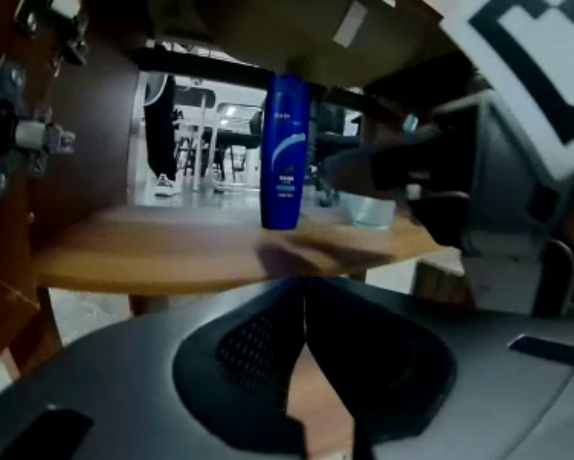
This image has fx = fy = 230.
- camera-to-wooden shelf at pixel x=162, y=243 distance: 0.213 metres.
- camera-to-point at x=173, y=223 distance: 0.278 metres.
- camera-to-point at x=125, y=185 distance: 0.384 metres.
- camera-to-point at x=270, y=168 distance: 0.257 metres.
